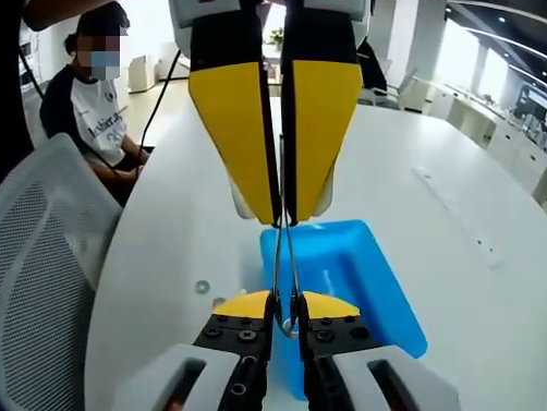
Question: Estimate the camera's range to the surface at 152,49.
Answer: 3.07m.

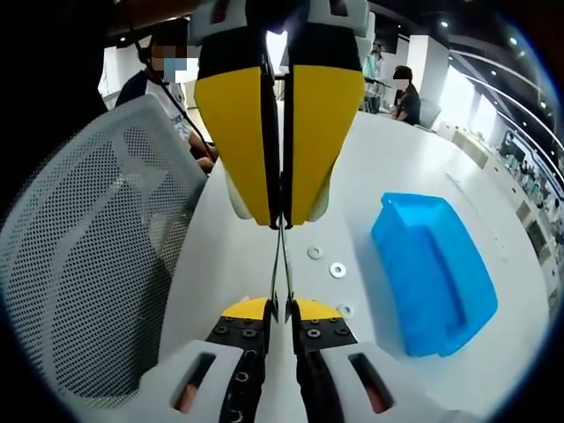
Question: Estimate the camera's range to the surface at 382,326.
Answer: 0.13m.

